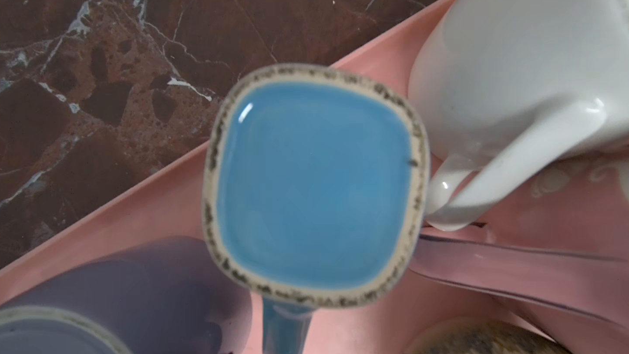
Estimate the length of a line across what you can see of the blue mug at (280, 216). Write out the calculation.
Physical size ≈ 4.9 cm
Edges: (202, 205), (417, 237)
Apparent size = √((417 − 202)² + (237 − 205)²) = 217 px
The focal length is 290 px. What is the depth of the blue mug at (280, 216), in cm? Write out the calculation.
Distance = focal length × physical size / apparent size = 290 × 4.9 / 217 = 6.5 cm
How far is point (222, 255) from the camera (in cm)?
6.7
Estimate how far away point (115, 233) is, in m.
0.173
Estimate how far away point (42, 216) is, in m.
0.177
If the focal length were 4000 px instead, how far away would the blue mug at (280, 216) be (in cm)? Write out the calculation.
Distance = focal length × physical size / apparent size = 4000 × 4.9 / 217 = 90.3 cm
